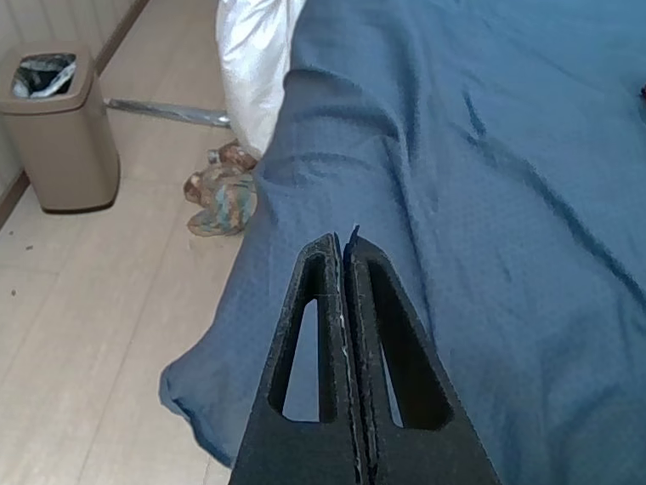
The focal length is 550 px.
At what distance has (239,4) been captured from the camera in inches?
35.82

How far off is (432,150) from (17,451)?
2.565ft

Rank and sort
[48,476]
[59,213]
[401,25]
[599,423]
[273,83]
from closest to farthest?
[599,423] < [401,25] < [48,476] < [273,83] < [59,213]

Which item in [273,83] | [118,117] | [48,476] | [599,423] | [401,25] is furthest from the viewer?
[118,117]

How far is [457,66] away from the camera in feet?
1.90

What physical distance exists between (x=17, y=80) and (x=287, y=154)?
2.544 ft

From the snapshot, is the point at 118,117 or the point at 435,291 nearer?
the point at 435,291

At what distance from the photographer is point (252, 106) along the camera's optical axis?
1.00 meters

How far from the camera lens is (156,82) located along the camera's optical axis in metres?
1.48

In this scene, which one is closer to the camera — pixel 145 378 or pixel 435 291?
pixel 435 291

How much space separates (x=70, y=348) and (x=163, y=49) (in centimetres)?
97.5

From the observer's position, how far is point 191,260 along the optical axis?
1.10m

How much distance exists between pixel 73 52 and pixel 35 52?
0.08m

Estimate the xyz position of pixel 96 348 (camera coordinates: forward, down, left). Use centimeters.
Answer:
(95.5, 18.7, 40.1)

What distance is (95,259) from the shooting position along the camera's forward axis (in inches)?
42.71

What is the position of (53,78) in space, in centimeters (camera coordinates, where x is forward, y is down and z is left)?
(105.3, -31.2, 51.4)

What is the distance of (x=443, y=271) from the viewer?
402mm

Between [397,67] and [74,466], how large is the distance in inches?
29.10

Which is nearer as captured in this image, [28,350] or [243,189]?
[28,350]

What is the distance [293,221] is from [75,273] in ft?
2.54

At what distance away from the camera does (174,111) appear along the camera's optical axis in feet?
4.56

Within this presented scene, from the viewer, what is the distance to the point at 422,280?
39.9 centimetres

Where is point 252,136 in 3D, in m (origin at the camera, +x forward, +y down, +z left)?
(1.052, -0.197, 0.135)
